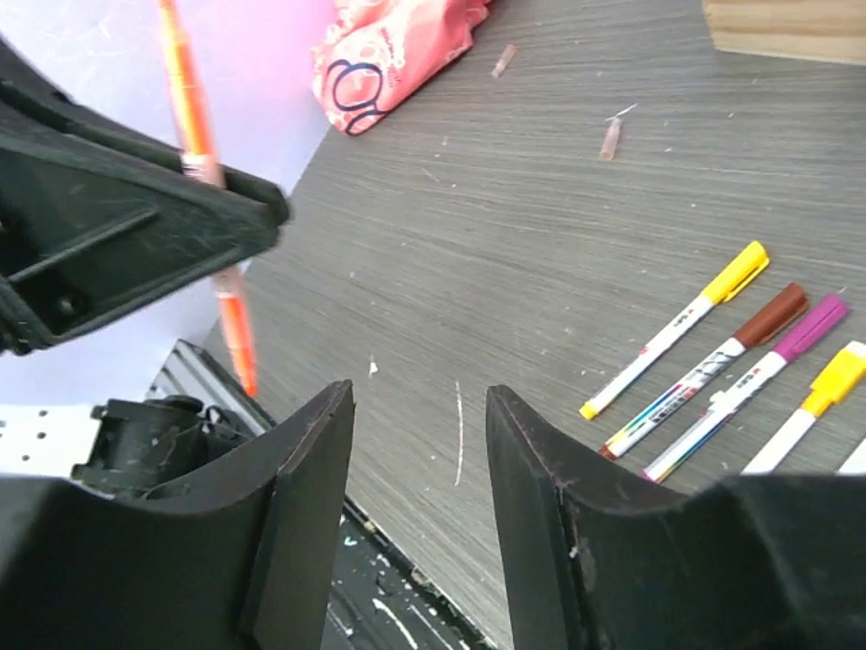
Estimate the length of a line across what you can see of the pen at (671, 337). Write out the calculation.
Real size ≈ 13.9 cm
Endpoints: (588, 419), (763, 249)
Size in pixels = √((763 - 588)² + (419 - 249)²) = 244 px
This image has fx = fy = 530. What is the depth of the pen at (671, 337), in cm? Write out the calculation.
Depth = focal length × real size / size in pixels = 530 × 13.9 / 244 = 30.2 cm
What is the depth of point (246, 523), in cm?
6.2
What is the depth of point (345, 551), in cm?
41.3
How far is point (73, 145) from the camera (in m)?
0.152
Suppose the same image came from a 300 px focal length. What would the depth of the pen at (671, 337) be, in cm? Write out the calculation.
Depth = focal length × real size / size in pixels = 300 × 13.9 / 244 = 17.1 cm
